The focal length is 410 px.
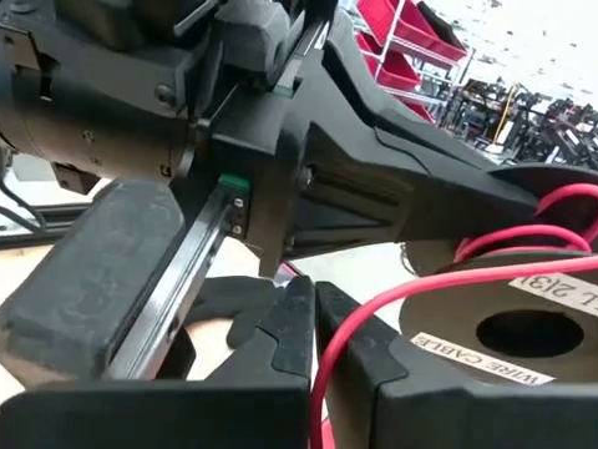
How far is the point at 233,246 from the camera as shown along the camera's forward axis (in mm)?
631

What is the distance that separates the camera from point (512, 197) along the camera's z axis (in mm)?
113

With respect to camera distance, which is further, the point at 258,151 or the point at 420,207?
the point at 420,207

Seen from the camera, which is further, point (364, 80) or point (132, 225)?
point (364, 80)

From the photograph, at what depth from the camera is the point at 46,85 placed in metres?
0.106

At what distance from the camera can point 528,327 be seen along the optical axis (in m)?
0.116

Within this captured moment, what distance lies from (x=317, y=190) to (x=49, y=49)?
7.9 cm

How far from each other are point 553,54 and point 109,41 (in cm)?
560.9

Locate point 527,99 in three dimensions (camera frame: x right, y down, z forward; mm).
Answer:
(2626, -1443, 4778)

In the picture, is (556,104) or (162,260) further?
(556,104)

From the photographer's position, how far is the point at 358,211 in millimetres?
121

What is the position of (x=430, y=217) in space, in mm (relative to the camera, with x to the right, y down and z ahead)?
(37, -2, 117)

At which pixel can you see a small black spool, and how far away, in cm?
(535, 331), 11.7 cm

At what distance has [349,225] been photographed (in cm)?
12.2

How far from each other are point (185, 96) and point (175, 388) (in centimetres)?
8.0

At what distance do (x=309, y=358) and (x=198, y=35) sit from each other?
0.270 feet

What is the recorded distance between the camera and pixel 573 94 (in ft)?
14.939

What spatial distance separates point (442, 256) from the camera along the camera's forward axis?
5.18 inches
